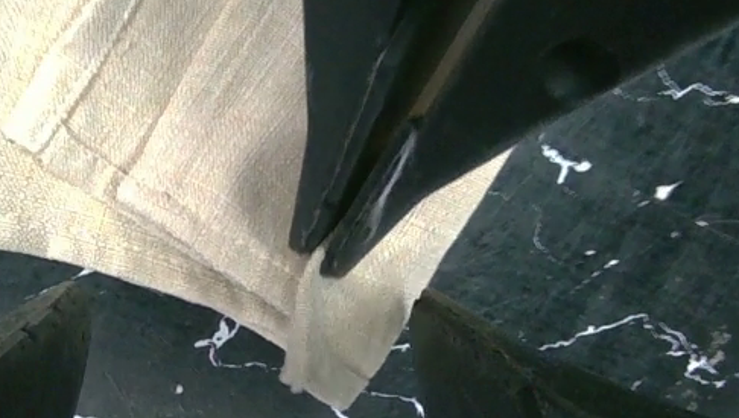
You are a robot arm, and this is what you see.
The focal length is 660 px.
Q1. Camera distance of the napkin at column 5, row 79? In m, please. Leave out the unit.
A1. 0.135

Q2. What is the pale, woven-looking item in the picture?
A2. It is a piece of cream or beige cloth, such as a napkin.

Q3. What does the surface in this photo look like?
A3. Dark, marble-like with white veins

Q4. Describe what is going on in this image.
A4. Black gripper jaws reach down from the top and pinch a fold near the corner of a light-colored folded cloth. The cloth lies on a dark surface with white veins. Two more dark, pointed shapes, probably fingers of the gripper holding the camera, poke in from the bottom of the view.

